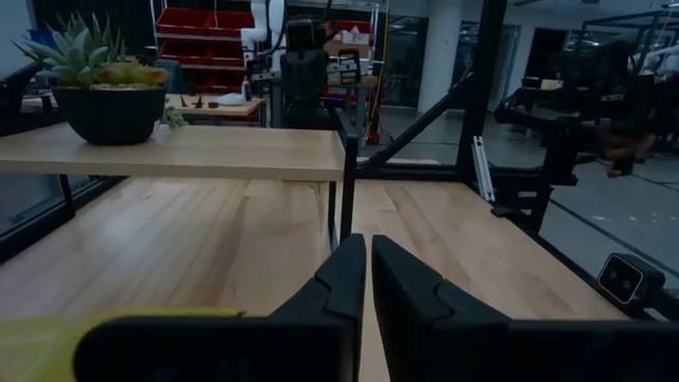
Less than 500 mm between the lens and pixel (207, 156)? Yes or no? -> Yes.
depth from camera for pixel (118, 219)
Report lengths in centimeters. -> Around 51.0 cm.
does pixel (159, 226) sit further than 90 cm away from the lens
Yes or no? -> No.
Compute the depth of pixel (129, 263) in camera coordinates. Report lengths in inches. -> Around 16.1 in.
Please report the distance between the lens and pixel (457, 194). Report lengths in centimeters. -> Around 69.1 cm.
